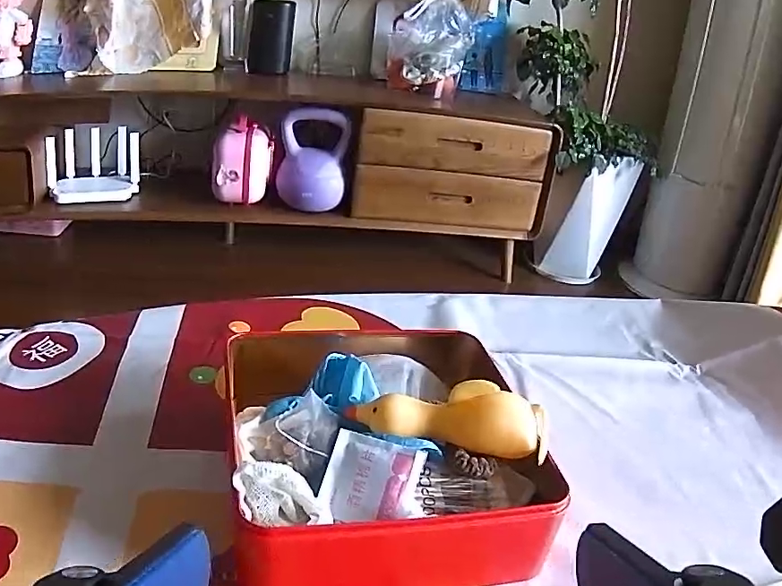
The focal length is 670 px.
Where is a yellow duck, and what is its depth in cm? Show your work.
Position in the image: (487, 420)
Edge pixels: (382, 395), (545, 431)
Span in pixels = sqrt((545 - 382)^2 + (431 - 395)^2) = 167 px
Actual span ≈ 9.7 cm
Depth = focal length * actual span / span in pixels = 670 * 9.7 / 167 = 38.9 cm
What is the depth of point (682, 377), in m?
0.604
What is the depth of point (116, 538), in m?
0.361
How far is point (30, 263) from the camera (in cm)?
161.0
